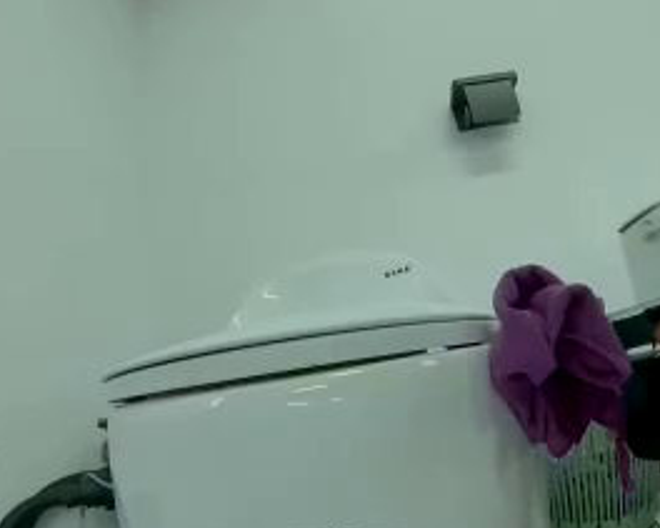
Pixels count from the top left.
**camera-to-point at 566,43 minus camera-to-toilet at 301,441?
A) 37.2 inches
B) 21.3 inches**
A)

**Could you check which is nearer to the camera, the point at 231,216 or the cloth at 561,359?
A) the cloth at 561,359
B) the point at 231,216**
A)

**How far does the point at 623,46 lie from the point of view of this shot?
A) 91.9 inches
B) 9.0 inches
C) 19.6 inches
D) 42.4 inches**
D)

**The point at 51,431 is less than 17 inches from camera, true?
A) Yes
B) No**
B)

